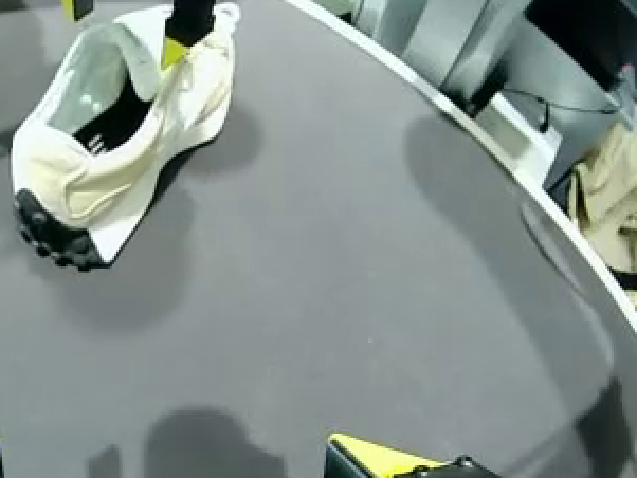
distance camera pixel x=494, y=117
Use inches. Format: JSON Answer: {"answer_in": 38.7}
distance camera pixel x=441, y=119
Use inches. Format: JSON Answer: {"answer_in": 20.7}
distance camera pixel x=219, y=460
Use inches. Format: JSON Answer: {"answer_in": 10.4}
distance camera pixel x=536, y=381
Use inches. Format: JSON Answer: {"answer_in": 15.0}
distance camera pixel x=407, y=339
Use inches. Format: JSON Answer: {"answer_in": 14.0}
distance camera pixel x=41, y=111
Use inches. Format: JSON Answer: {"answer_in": 10.0}
